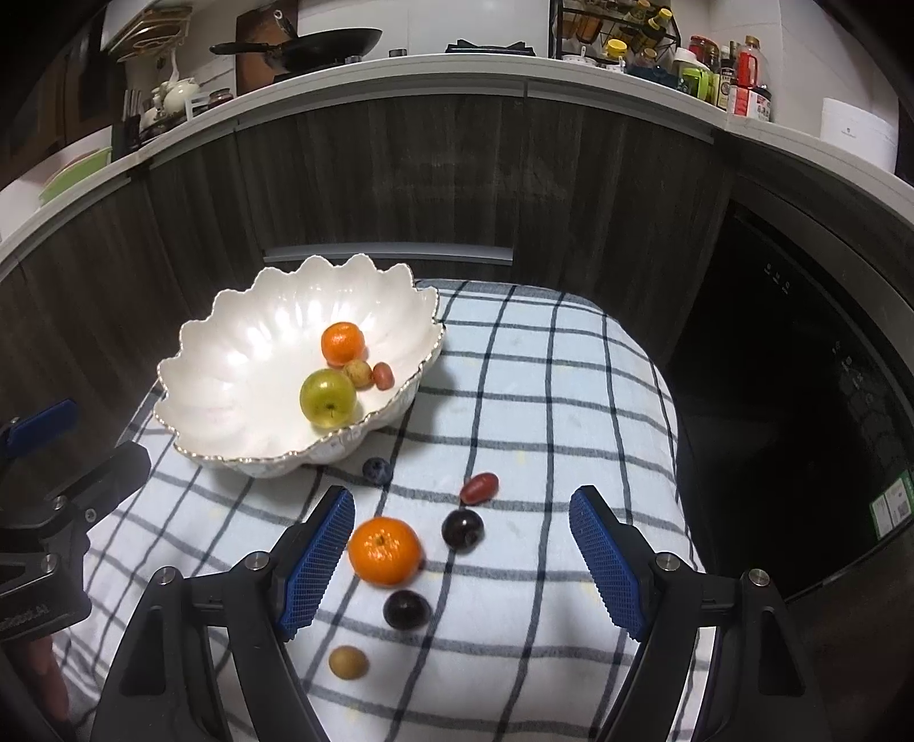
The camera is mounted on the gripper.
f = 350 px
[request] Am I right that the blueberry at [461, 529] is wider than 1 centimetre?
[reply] yes
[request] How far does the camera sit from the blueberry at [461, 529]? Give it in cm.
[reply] 21.1 centimetres
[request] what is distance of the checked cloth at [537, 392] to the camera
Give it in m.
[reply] 0.319 metres
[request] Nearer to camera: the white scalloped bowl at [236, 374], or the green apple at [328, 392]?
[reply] the green apple
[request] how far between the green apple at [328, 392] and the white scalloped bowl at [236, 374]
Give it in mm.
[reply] 154 millimetres
